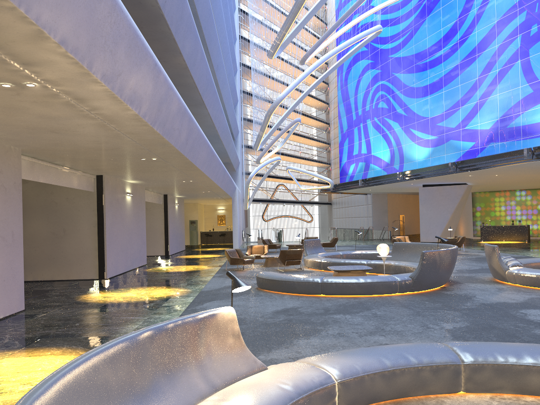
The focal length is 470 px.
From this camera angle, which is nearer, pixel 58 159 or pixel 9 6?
pixel 9 6

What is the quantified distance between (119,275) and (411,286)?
1047 centimetres

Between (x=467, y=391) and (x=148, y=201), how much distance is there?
20.3 meters

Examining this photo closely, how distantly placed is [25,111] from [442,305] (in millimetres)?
8094

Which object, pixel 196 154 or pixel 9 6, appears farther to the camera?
pixel 196 154

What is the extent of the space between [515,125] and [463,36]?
670 centimetres

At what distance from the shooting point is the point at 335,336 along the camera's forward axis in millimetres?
7042

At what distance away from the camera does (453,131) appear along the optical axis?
2760 cm

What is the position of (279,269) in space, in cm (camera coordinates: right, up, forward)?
(36, -186, 1713)

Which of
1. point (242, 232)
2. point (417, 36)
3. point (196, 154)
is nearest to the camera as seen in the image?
point (196, 154)

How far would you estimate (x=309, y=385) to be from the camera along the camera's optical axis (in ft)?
12.8

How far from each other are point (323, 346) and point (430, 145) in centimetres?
2579

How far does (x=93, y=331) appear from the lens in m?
7.82

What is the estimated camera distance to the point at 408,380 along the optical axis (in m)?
4.41

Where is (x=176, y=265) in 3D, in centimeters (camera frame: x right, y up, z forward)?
(-398, -200, 1988)

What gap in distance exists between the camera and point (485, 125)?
25.2 metres

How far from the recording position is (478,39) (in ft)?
84.0

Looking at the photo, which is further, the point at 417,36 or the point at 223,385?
the point at 417,36

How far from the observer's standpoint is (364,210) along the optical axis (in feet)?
158

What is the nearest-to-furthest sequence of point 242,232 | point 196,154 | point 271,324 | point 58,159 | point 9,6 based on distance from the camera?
point 9,6, point 271,324, point 58,159, point 196,154, point 242,232

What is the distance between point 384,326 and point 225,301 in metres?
3.95

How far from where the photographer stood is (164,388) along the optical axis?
11.0ft

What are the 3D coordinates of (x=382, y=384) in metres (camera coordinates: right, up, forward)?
(1.04, -1.54, 4.32)
